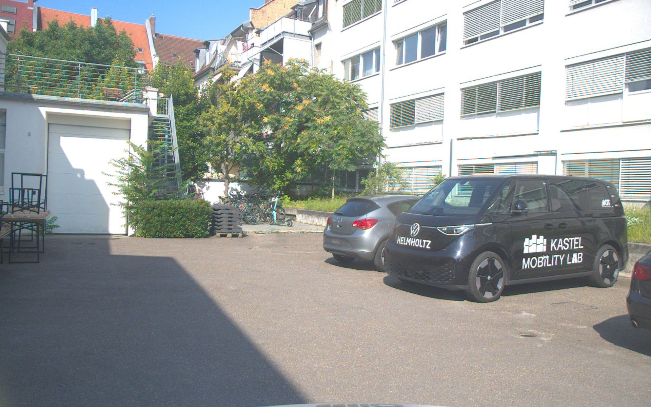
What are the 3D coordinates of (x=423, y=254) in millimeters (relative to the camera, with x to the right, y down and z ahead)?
(1416, 788, 8345)

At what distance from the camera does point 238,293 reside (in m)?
7.92

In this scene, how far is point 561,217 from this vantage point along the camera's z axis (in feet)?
29.3

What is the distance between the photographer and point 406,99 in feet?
87.7

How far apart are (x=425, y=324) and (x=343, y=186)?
21.5 metres

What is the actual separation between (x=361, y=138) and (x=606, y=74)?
1045 cm

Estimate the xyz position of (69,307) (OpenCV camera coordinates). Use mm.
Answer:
(-3084, 1205, 6454)

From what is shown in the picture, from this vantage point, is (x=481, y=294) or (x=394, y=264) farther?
(x=394, y=264)

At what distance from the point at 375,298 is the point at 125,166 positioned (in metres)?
12.5

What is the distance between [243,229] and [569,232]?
40.8 ft

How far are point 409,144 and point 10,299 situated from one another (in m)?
21.4

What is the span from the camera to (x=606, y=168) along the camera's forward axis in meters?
17.4

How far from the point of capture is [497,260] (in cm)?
816

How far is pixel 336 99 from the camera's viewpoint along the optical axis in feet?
86.2

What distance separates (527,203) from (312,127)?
54.8 ft

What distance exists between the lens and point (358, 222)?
10.9m

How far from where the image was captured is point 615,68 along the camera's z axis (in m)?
17.1

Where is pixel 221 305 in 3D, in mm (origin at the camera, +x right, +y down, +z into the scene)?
(-1393, 1283, 7002)

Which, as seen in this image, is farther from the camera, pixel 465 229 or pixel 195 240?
pixel 195 240

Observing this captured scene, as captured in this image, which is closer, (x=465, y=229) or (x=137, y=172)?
(x=465, y=229)

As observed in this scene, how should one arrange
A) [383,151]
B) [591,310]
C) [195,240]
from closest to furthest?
[591,310], [195,240], [383,151]

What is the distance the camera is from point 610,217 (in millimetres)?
9775

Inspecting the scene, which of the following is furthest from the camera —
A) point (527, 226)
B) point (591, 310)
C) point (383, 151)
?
point (383, 151)
